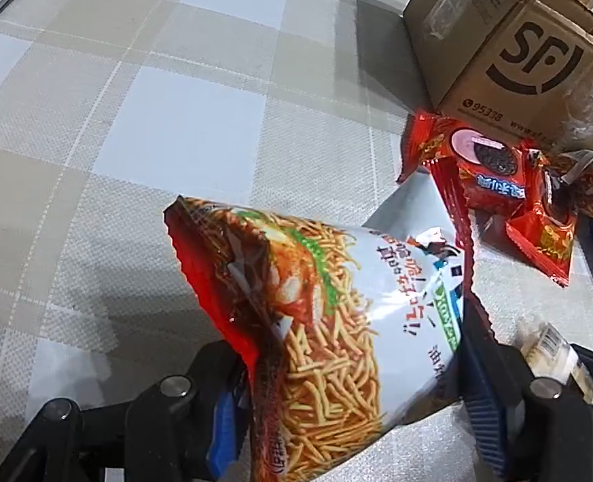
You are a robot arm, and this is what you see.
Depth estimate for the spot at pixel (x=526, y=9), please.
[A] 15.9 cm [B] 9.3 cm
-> A
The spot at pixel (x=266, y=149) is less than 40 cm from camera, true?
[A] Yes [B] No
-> A
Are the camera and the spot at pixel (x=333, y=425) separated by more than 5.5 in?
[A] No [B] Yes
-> A
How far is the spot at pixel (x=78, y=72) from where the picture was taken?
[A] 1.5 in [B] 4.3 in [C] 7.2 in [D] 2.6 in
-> C
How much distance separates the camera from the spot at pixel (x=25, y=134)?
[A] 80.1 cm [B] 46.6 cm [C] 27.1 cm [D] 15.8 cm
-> D
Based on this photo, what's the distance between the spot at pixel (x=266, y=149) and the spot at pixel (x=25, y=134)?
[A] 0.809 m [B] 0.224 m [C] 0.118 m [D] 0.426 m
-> C
